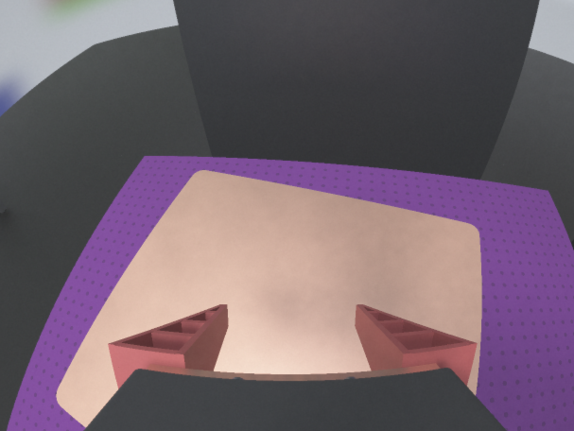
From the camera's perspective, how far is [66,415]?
196mm

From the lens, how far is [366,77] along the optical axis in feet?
1.647

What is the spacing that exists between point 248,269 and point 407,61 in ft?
1.422

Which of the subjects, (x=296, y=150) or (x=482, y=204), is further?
(x=296, y=150)

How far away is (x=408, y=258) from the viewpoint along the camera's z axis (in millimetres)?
289

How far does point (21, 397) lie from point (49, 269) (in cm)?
130.4

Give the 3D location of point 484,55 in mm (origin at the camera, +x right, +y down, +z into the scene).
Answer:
(340, -277, 409)

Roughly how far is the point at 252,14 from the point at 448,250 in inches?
18.41

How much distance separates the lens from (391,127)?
570mm

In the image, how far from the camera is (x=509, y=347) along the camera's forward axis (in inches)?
8.48

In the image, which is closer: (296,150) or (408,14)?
(408,14)

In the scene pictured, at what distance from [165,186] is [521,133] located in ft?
7.245

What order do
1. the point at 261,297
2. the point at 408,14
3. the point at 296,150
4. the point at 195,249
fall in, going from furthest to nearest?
the point at 296,150 > the point at 408,14 > the point at 195,249 > the point at 261,297

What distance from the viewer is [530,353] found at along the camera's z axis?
207mm

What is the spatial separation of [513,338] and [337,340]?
17.2cm

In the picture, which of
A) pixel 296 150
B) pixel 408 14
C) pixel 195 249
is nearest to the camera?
pixel 195 249

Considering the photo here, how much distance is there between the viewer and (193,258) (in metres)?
0.307

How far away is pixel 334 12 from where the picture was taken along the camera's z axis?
0.424m

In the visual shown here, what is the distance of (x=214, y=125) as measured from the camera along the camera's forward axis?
64.6cm

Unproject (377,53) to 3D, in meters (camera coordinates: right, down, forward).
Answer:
(0.154, -0.276, 0.463)

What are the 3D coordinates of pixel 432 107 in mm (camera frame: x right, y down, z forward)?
(273, -204, 515)

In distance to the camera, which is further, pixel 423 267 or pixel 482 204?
pixel 482 204

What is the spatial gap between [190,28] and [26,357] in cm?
137.0
